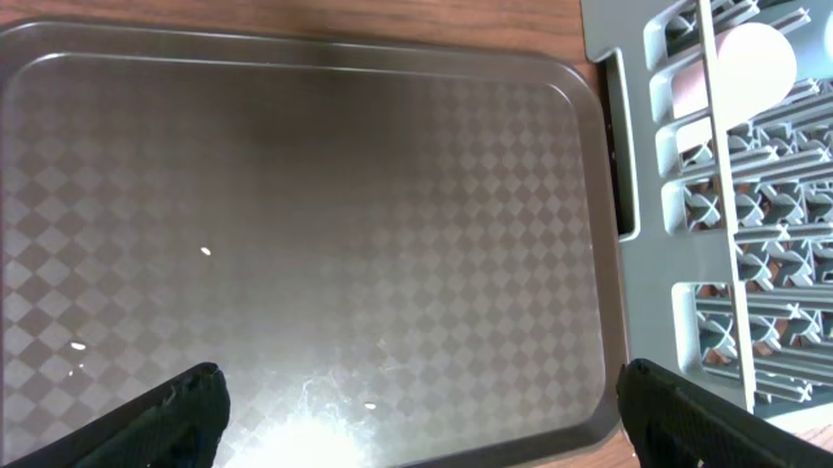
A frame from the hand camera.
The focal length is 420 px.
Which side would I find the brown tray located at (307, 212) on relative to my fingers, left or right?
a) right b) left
b
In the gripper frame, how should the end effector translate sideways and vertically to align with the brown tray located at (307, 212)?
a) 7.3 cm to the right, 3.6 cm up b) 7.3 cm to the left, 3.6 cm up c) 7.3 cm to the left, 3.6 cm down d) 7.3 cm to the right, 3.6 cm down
c
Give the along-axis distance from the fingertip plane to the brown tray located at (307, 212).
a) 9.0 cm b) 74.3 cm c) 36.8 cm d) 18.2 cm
d
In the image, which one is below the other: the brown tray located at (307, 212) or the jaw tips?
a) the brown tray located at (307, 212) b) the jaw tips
b
